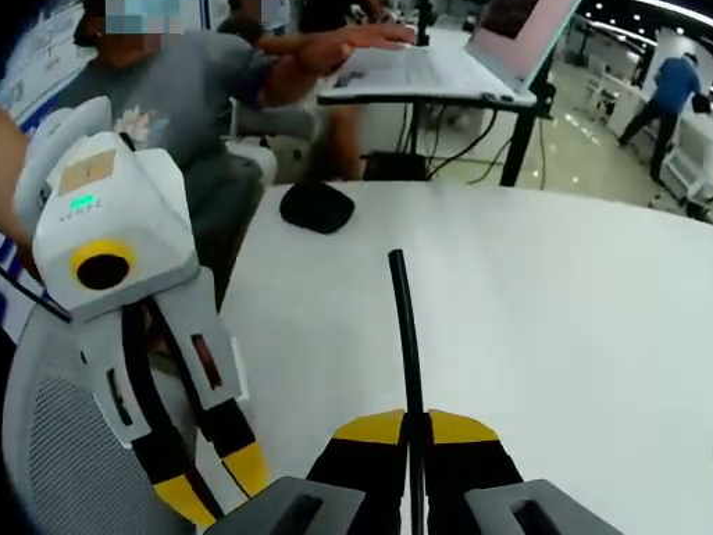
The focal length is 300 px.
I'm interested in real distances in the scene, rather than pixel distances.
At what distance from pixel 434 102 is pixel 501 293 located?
0.753ft

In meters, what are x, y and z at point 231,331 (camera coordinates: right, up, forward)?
(-0.128, -0.063, 0.273)

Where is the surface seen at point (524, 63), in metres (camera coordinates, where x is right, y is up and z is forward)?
(0.192, 0.255, 0.251)

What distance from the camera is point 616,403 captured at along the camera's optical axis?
180mm

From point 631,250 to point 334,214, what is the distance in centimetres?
44.5

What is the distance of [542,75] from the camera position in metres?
0.29

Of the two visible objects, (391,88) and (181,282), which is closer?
(181,282)

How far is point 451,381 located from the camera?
0.23 m

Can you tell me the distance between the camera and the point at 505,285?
285mm

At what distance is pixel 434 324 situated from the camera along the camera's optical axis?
0.26 metres

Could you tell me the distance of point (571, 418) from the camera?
18.5cm

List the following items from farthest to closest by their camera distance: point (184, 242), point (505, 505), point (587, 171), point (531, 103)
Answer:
point (587, 171) > point (531, 103) > point (184, 242) > point (505, 505)

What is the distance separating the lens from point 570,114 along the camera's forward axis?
2.61 meters

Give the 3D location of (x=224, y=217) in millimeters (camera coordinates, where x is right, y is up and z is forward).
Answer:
(-282, 103, 573)

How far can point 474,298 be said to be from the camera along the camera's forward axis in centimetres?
27.9

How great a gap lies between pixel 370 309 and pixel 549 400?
0.631ft

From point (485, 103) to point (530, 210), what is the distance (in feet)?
0.56

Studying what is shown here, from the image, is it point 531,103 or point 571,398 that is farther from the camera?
point 531,103

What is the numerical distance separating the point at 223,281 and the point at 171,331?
1.473 ft

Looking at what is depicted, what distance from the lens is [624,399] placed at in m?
0.18

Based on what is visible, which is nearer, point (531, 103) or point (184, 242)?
point (184, 242)

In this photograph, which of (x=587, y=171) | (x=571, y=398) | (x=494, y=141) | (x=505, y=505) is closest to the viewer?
(x=505, y=505)

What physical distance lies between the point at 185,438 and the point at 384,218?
13.28 inches
